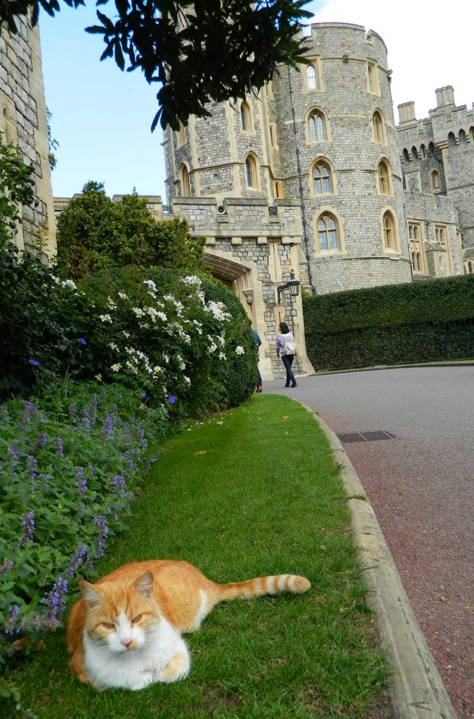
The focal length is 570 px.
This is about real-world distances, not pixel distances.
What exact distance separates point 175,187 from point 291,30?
29.4 m

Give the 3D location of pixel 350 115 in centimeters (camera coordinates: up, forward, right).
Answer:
(1472, 3462, 686)

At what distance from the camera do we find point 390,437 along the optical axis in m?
7.28

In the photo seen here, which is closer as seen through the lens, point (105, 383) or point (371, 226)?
point (105, 383)

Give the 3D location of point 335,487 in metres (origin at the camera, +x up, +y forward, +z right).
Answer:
(-0.99, 4.44, 0.76)

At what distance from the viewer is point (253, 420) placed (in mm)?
8875

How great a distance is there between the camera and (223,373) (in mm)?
10562

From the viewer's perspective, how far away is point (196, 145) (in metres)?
29.6

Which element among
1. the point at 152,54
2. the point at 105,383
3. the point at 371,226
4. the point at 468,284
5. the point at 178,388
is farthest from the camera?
the point at 371,226

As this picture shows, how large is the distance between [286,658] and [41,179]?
9296 millimetres

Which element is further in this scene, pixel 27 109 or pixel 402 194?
pixel 402 194

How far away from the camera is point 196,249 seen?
61.8 feet

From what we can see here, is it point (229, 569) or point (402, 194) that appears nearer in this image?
point (229, 569)

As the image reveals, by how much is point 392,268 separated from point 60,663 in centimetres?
3541

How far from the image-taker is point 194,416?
9.86 metres

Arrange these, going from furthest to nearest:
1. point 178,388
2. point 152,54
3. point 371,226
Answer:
point 371,226 > point 178,388 > point 152,54

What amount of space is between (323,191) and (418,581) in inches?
1336

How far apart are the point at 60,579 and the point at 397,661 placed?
135cm

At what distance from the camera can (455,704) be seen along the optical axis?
208 cm

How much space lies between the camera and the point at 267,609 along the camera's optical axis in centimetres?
265

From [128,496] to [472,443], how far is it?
411 centimetres

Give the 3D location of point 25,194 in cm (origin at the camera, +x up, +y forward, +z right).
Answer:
(177, 614, -226)

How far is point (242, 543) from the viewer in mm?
3434
